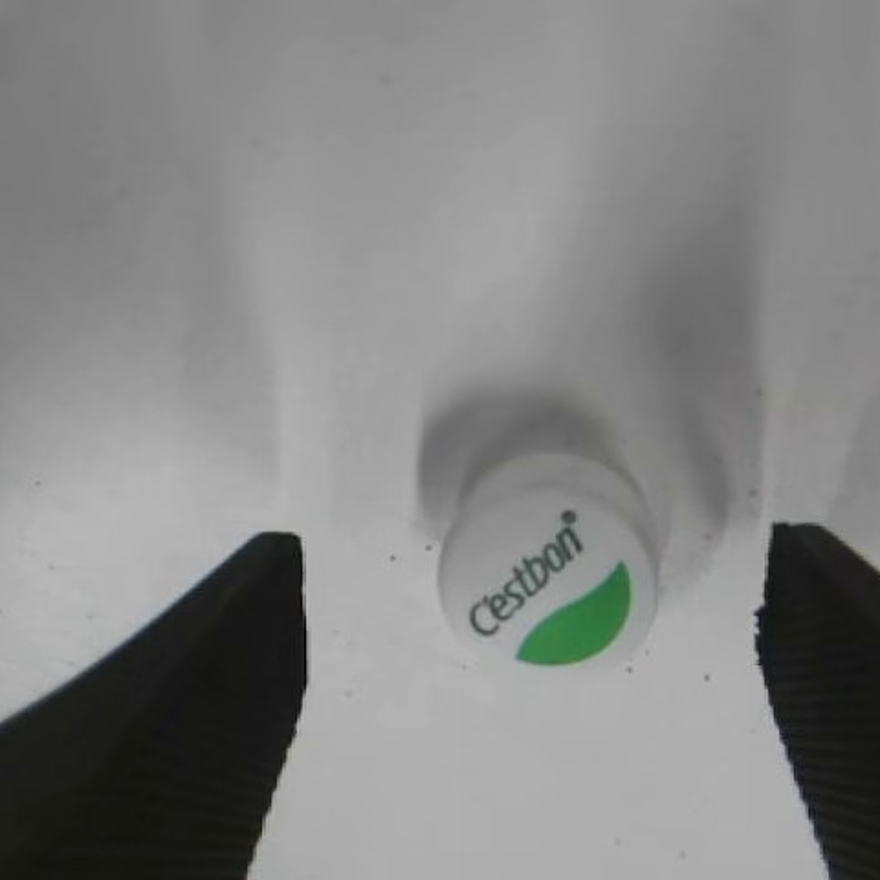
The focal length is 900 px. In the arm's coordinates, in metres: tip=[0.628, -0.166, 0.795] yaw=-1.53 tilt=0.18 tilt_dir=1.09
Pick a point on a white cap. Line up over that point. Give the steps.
White cap: pixel (547, 567)
Spot straight below the gripper: (536, 595)
Offset right in the picture ≈ 0.001 m
Offset up in the picture ≈ 0.006 m
Picture right, in the arm's axes = (cos(yaw), sin(yaw)) = (cos(-1.53), sin(-1.53)) = (0.041, -0.999)
Picture up, in the arm's axes = (-sin(yaw), cos(yaw)) = (0.999, 0.041)
Move = offset right × picture right + offset up × picture up = 0.001 × (0.041, -0.999) + 0.006 × (0.999, 0.041) = (0.006, -0.001) m
Goal = tip + move = (0.628, -0.166) + (0.006, -0.001) = (0.634, -0.167) m
Distance to move = √(0.006² + (-0.001)²) = 0.006 m
Lined up before moving (within 0.02 m)? 0.006 < 0.02, so yes
